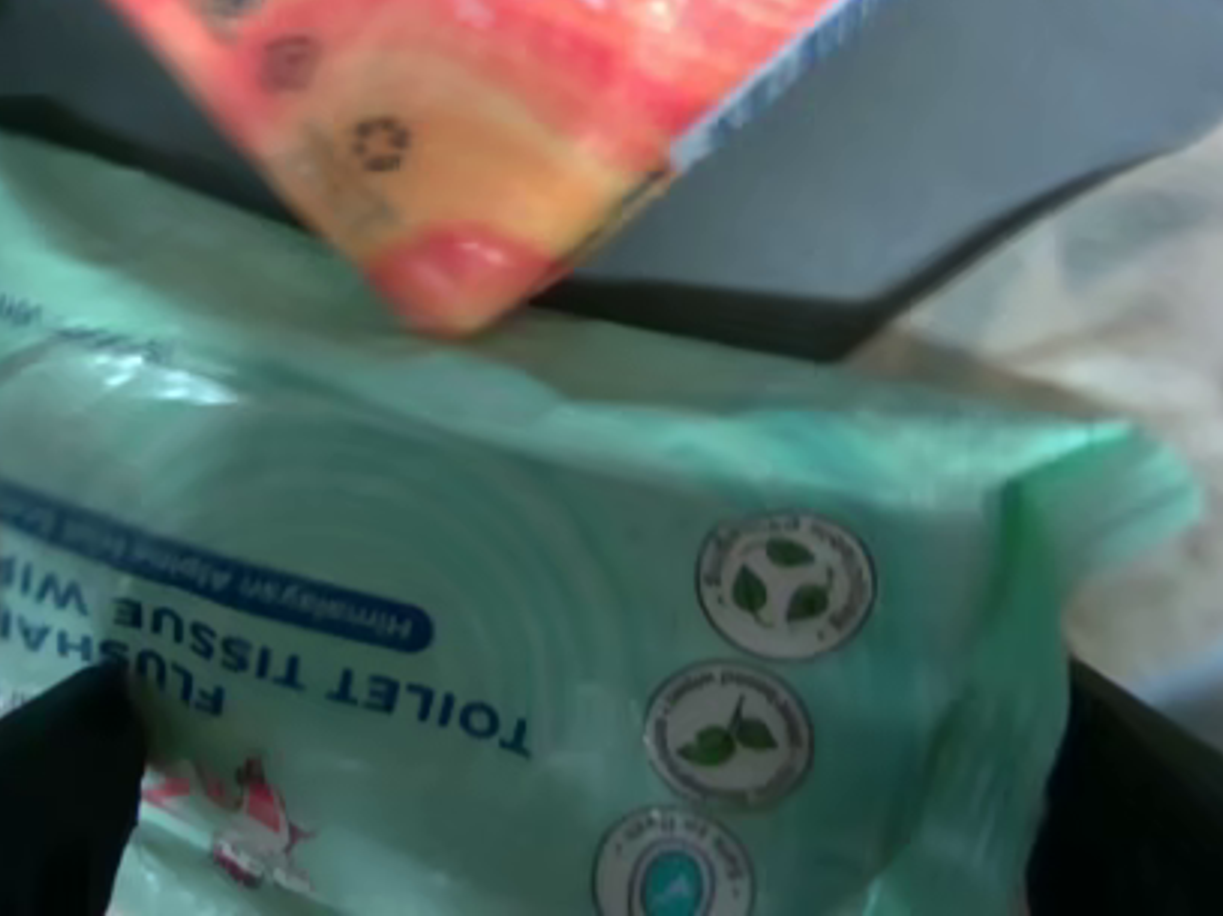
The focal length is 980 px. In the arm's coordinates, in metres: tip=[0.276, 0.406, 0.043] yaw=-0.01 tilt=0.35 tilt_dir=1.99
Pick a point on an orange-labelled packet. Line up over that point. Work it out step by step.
Orange-labelled packet: pixel (476, 19)
Where the gripper would land: (519, 723)
Gap right in the picture ≈ -0.005 m
Gap up in the picture ≈ 0.066 m
Picture right, in the arm's axes = (cos(yaw), sin(yaw)) = (cos(-0.01), sin(-0.01)) = (1.000, -0.010)
Picture up, in the arm's axes = (-sin(yaw), cos(yaw)) = (0.010, 1.000)
Move = gap right * picture right + gap up * picture up = -0.005 * (1.000, -0.010) + 0.066 * (0.010, 1.000) = (-0.004, 0.066) m
New position = tip + move = (0.276, 0.406) + (-0.004, 0.066) = (0.272, 0.472) m
Distance to move = sqrt((-0.004)^2 + 0.066^2) = 0.066 m
Lined up to begin with (within 0.02 m)? 0.066 >= 0.02, so no
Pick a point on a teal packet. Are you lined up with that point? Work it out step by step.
Teal packet: pixel (569, 596)
Where the gripper would land: (519, 723)
Gap right in the picture ≈ 0.005 m
Gap up in the picture ≈ 0.015 m
Picture right, in the arm's axes = (cos(yaw), sin(yaw)) = (cos(-0.01), sin(-0.01)) = (1.000, -0.010)
Picture up, in the arm's axes = (-sin(yaw), cos(yaw)) = (0.010, 1.000)
Move = gap right * picture right + gap up * picture up = 0.005 * (1.000, -0.010) + 0.015 * (0.010, 1.000) = (0.005, 0.015) m
New position = tip + move = (0.276, 0.406) + (0.005, 0.015) = (0.281, 0.421) m
Distance to move = sqrt(0.005^2 + 0.015^2) = 0.016 m
Lined up (within 0.02 m)? 0.016 < 0.02, so yes
